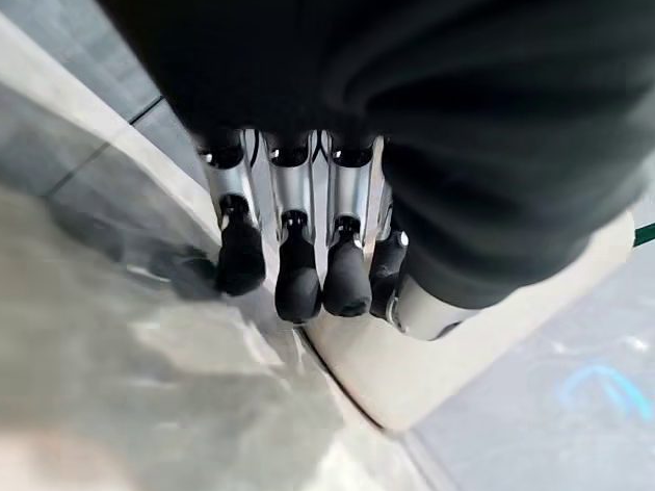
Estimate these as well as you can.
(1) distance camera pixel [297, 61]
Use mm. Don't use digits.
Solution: Sixty-four millimetres
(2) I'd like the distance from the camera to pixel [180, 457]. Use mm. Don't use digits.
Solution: Sixty-six millimetres
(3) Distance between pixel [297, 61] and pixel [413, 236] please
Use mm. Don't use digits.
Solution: Forty-six millimetres
